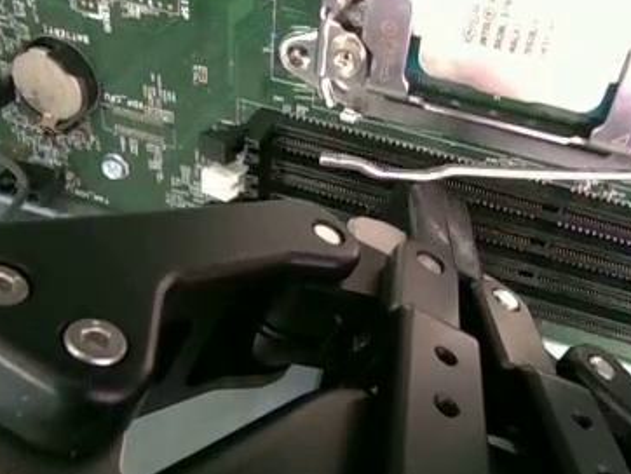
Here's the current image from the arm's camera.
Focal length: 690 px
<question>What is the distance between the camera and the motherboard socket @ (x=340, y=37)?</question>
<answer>about 15.1 cm</answer>
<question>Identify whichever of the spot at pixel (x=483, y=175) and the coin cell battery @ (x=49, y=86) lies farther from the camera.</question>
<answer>the coin cell battery @ (x=49, y=86)</answer>
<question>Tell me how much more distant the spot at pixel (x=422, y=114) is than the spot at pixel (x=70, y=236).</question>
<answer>about 6.9 cm</answer>
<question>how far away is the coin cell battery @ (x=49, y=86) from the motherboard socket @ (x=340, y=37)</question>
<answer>about 8.2 cm</answer>
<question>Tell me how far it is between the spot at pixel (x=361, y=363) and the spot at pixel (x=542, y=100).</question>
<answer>about 7.0 cm</answer>
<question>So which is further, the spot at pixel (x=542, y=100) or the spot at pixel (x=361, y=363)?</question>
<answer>the spot at pixel (x=542, y=100)</answer>
